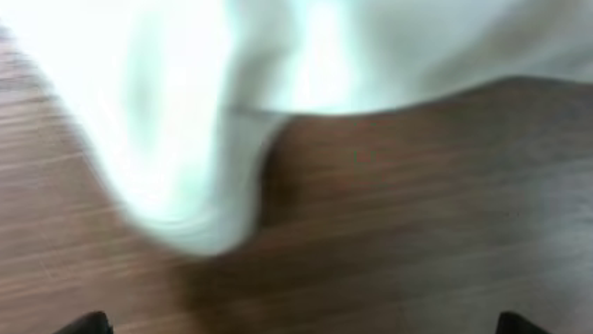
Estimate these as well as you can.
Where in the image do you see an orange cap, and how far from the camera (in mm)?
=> I don't see any orange cap in this image.
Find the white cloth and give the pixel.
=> 277,48
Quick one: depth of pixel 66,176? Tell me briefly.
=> Roughly 109mm from the viewpoint.
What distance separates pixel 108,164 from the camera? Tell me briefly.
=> 109mm from the camera.
